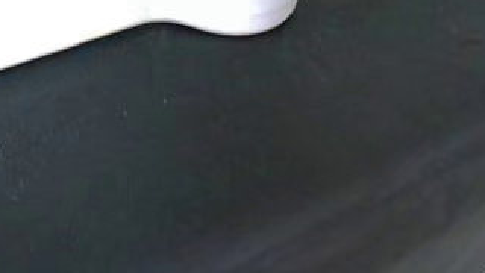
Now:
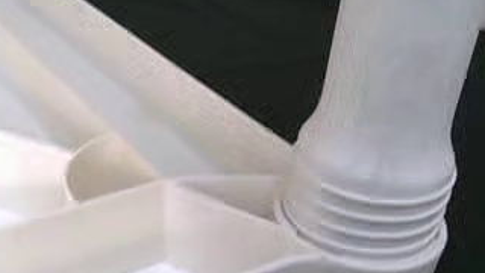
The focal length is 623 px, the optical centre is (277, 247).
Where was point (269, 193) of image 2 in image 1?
out of view
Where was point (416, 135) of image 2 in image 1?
out of view
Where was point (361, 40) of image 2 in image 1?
out of view
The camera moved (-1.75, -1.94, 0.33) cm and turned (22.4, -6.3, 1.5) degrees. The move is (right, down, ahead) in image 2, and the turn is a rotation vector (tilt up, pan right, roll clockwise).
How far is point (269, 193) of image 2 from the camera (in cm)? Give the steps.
Match in image 1: out of view, so can't triangulate
Estimated depth ≈ 21.3 cm
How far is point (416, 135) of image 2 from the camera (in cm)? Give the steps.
Match in image 1: out of view, so can't triangulate
Estimated depth ≈ 17.7 cm
